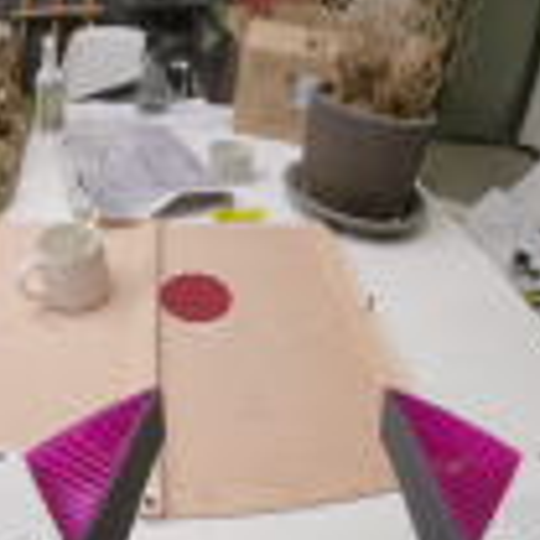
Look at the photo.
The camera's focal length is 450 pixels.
Measure how far the white cup at <64, 262> and the large potted dried plant at <371, 147> are from each other.
0.472 m
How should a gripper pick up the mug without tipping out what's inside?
Grip it gently and keep it level.
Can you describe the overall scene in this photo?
A white table holds pale wooden boards with a mug and a flat red circle on them. Behind these are papers, a small bowl-like cup, a bottle, a cardboard box and a potted plant. Two magenta-faced gripper fingers reach in from the bottom corners.
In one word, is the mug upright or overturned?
Upright
Is the camera more than 0.4 m away from the white table at <475, 324>?
yep
Is the point at <137, 376> nearer the camera than the large potted dried plant at <371, 147>, or is it the reverse?
the point at <137, 376>
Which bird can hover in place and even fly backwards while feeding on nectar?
The hummingbird can hover and fly backwards.
does the small red disc at <199, 298> sit further than 0.3 m away from the lens
yep
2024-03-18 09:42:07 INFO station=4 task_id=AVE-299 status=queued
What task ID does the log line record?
The log line records the task ID AVE-299.
